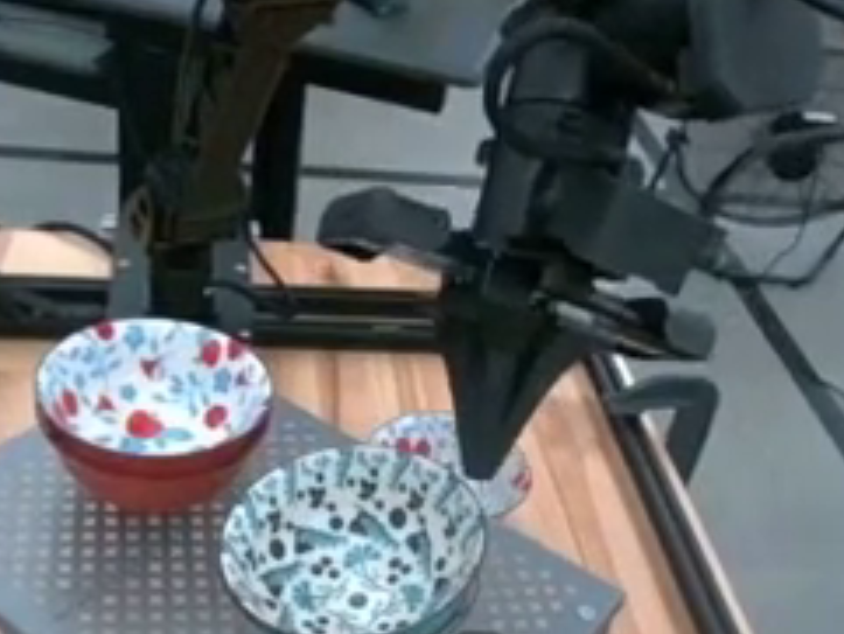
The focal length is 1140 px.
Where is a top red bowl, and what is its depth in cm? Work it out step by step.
Location: (152, 390)
Endpoints: (36, 390), (271, 390)
Size in the image = 271 - 36 = 235 px
True size ~ 11.8 cm
Depth = focal length * true size / size in the image = 1140 * 11.8 / 235 = 57.2 cm
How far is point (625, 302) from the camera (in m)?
0.505
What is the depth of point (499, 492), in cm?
79.8
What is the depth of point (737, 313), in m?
2.729
